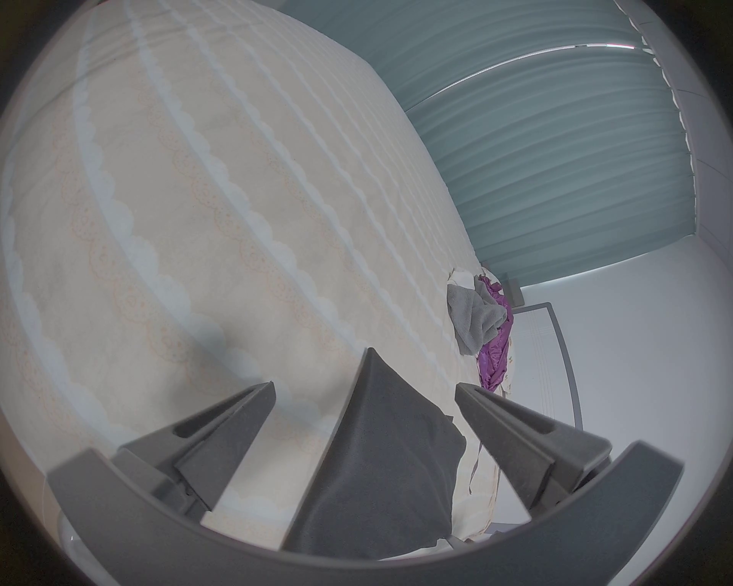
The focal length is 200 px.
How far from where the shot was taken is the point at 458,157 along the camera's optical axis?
1.128m

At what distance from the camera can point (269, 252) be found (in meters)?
0.135

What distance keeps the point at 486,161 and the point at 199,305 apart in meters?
1.619

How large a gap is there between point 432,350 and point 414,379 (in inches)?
3.23

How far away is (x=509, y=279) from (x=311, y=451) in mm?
1949

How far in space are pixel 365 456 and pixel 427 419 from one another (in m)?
0.121

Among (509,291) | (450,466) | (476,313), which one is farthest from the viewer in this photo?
(509,291)

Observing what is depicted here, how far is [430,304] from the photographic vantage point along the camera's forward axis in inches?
13.48

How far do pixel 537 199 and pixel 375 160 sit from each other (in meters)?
1.474

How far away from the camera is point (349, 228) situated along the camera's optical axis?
0.705ft

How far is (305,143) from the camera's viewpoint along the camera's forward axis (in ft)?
0.613

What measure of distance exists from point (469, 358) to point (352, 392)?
44.7cm

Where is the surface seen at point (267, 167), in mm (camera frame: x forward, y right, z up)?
(145, -86, 111)

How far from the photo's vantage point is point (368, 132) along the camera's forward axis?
1.101 ft

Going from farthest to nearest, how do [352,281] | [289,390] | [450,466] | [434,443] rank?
[450,466], [434,443], [352,281], [289,390]

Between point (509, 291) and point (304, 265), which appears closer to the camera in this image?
point (304, 265)

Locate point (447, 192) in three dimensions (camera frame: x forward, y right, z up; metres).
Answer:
(1.001, 0.462, 0.571)

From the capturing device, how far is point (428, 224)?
46.4 cm

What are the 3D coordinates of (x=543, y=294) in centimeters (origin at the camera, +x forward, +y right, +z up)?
(130.4, 147.3, -1.0)

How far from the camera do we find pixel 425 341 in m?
0.294

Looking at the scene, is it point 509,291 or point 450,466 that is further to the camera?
point 509,291

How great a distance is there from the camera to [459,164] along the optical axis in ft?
3.790
